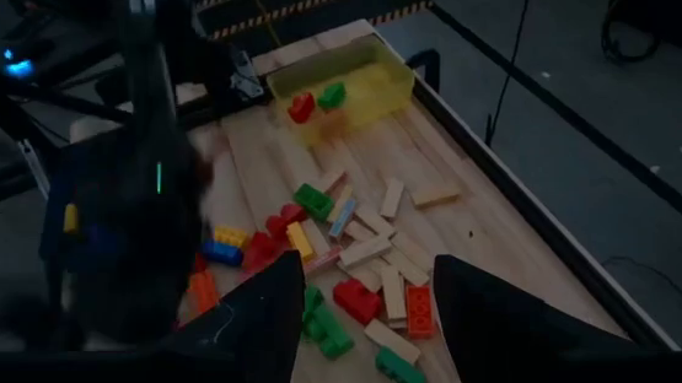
Who's farther from the camera here, the surface at (463, 68) or the surface at (579, 160)? the surface at (463, 68)
How far does the surface at (544, 323) sit from the surface at (220, 156)? 0.78 metres
What's the depth to the surface at (220, 156)? 0.79 metres
